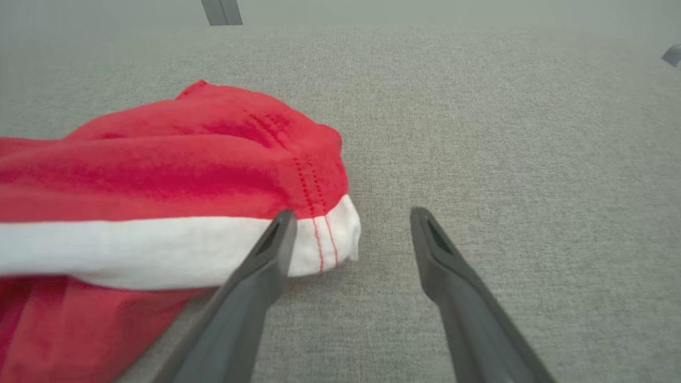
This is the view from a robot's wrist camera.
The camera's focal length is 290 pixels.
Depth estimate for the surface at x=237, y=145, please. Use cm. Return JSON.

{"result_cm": 11.5}

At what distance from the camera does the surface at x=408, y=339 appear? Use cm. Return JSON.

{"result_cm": 11.8}

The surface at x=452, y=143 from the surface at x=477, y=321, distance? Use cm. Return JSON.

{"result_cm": 13.8}

